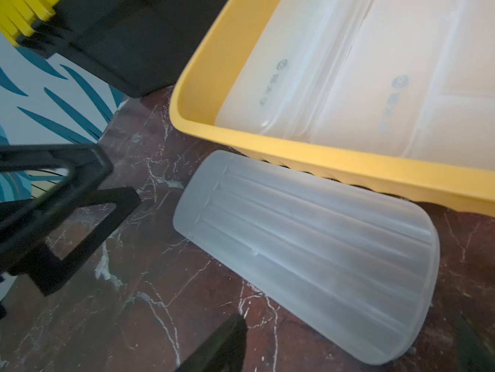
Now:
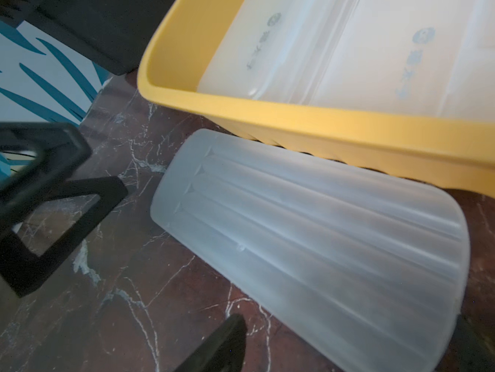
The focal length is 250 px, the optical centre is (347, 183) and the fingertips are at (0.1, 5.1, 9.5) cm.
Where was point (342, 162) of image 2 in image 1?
[336, 181]
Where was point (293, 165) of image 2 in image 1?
[298, 183]
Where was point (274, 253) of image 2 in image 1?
[283, 256]
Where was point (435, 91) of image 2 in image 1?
[408, 126]
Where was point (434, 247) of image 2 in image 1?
[410, 250]
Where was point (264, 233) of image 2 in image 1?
[272, 239]
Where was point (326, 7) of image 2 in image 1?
[325, 54]
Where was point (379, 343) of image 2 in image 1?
[368, 326]
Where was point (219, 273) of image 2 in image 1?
[236, 274]
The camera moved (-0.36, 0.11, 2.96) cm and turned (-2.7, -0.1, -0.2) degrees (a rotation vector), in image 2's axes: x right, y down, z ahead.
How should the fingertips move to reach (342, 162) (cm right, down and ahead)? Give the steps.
In image 1: (336, 181)
Lens distortion: small
Corrected for the turn = (336, 181) rotated by (2.7, 0.1, 0.2) degrees = (336, 169)
Shift in y = 169 - 162 = 7 px, too small to triangulate
Depth ≈ 13.1 cm
Right of the camera = (x - centre x) × depth / focal length = (342 - 347) × 13.1 / 250 = -0.3 cm
Down from the camera = (y - centre y) × depth / focal length = (162 - 183) × 13.1 / 250 = -1.1 cm
From the fingertips = (right, down, depth) - fingertips = (-0.3, -1.1, 13.1) - (0.1, 5.1, 9.5) = (-0.4, -6.2, 3.6) cm
If I closed now, would that point be between the fingertips? no
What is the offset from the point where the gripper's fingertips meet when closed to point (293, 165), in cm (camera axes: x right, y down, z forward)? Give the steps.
In image 1: (298, 183)
Lens distortion: small
Corrected for the turn = (298, 183) rotated by (2.7, 0.1, 0.2) degrees = (298, 171)
Shift in y = 171 - 165 = 6 px, too small to triangulate
Depth ≈ 14.6 cm
Right of the camera = (x - centre x) × depth / focal length = (293 - 347) × 14.6 / 250 = -3.2 cm
Down from the camera = (y - centre y) × depth / focal length = (165 - 183) × 14.6 / 250 = -1.1 cm
From the fingertips = (right, down, depth) - fingertips = (-3.2, -1.1, 14.6) - (0.1, 5.1, 9.5) = (-3.3, -6.2, 5.1) cm
If I closed now, would that point be between the fingertips? no
